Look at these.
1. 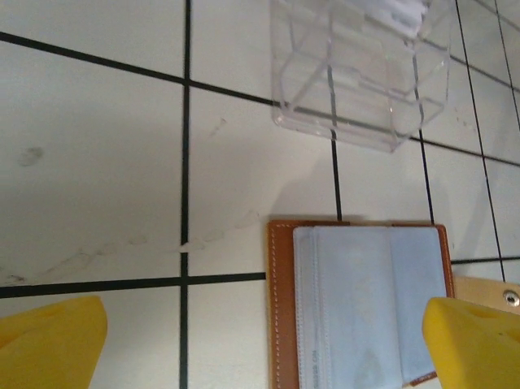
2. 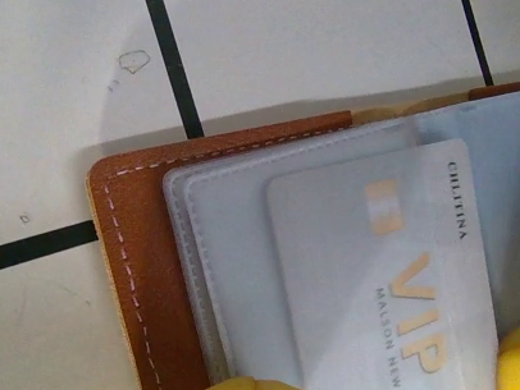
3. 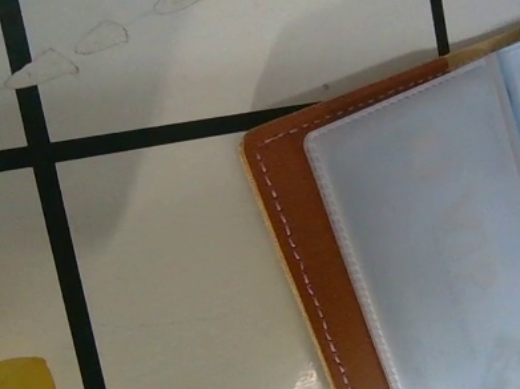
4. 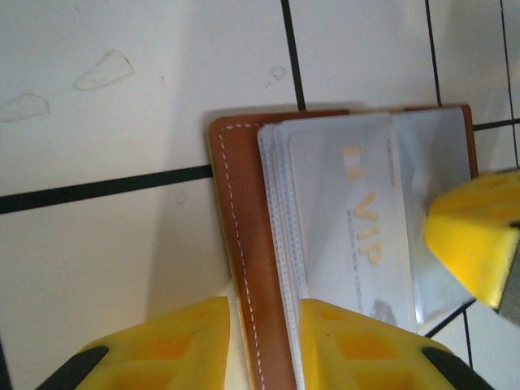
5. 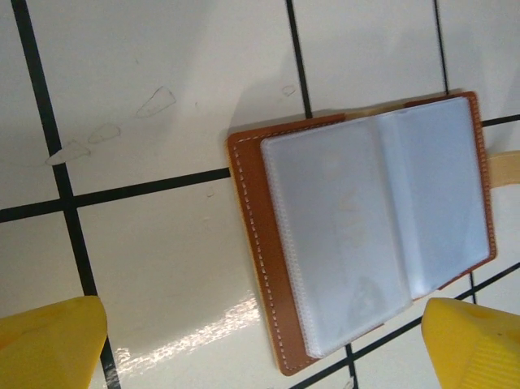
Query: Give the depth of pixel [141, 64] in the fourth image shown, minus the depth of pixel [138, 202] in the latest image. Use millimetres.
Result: -26 millimetres
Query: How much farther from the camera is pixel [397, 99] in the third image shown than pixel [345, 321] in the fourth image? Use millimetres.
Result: 47 millimetres
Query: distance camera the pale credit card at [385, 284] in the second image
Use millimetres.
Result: 106 millimetres
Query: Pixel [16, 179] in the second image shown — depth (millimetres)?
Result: 87 millimetres
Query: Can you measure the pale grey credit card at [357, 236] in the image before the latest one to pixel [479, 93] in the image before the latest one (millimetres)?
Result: 157 millimetres
